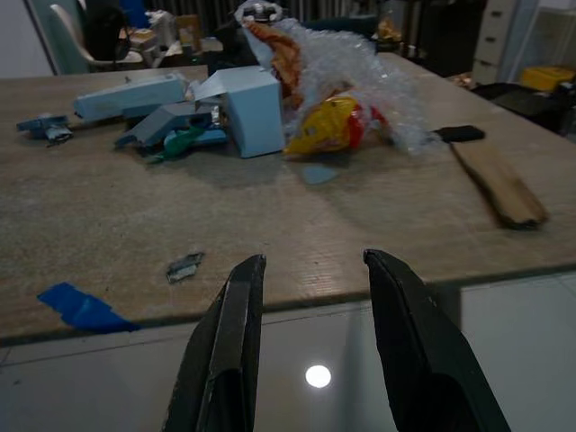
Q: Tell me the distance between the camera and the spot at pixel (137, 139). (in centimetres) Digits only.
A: 39.6
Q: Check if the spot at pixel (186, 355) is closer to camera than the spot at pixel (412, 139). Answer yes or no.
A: yes
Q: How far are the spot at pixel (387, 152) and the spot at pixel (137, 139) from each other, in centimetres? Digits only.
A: 26.1
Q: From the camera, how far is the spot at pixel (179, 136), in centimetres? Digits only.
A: 36.5
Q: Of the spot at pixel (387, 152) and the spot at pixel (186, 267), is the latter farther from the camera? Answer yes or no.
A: no
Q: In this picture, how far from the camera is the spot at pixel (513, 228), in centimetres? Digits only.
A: 25.3
